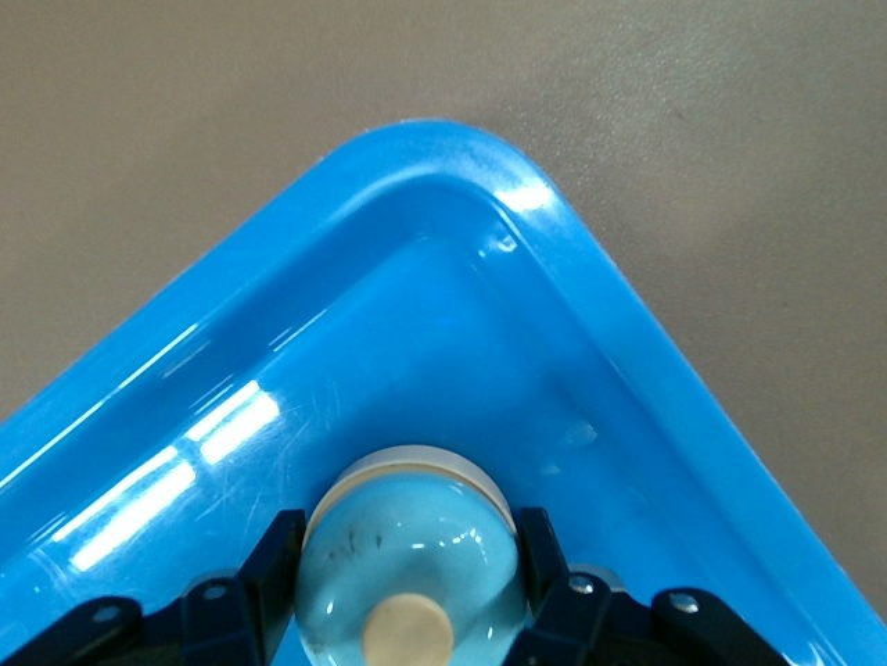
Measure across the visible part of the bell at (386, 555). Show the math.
Real size ≈ 5.3 cm
Edge pixels: (301, 555), (519, 555)
Size in pixels = 519 - 301 = 218 px
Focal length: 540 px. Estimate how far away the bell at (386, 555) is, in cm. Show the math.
Distance from the camera = focal length × real size / size in pixels = 540 × 5.3 / 218 = 13.1 cm
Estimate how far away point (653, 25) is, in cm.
14.8
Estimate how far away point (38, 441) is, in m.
0.128
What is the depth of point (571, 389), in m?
0.153
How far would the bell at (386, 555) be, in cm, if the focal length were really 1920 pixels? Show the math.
Distance from the camera = focal length × real size / size in pixels = 1920 × 5.3 / 218 = 46.7 cm
